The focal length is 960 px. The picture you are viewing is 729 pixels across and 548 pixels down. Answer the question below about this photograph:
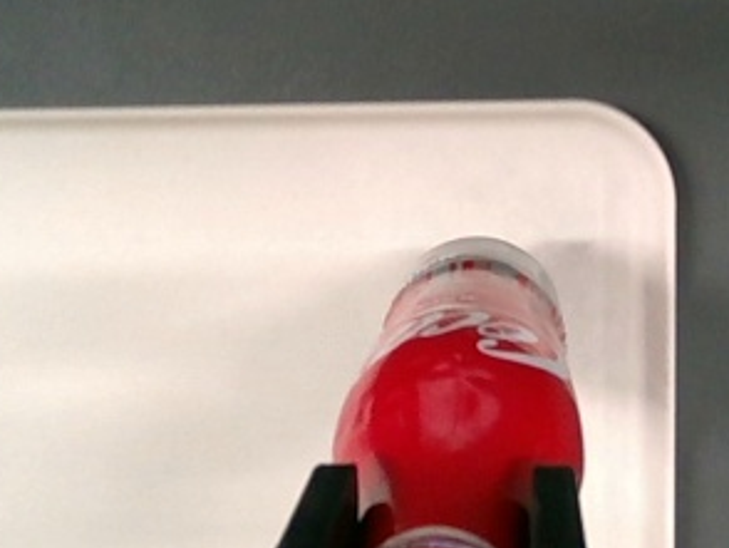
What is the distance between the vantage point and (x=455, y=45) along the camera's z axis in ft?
1.099

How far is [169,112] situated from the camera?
360 millimetres

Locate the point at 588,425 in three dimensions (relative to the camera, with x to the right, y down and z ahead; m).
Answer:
(0.082, 0.055, 0.344)

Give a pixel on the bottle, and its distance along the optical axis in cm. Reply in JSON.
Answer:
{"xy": [459, 402], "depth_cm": 16.0}

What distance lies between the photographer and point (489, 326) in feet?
0.593

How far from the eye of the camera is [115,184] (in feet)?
1.211

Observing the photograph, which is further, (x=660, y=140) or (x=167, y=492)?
(x=167, y=492)

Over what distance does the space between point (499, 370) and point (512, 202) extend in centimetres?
17.8

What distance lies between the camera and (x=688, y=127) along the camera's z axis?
0.322 metres

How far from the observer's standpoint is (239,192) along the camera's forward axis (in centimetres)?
35.9

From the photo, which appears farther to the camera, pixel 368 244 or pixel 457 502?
pixel 368 244

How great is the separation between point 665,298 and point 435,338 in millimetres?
181

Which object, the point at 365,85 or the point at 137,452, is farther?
the point at 137,452

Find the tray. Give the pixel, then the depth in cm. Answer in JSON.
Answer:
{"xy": [8, 368], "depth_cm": 38.9}

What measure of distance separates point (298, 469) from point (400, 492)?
22.7cm

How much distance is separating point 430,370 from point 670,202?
0.189 m

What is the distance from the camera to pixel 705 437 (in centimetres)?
33.7

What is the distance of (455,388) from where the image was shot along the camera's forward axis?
0.534ft

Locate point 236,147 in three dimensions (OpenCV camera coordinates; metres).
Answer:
(-0.046, -0.047, 0.357)
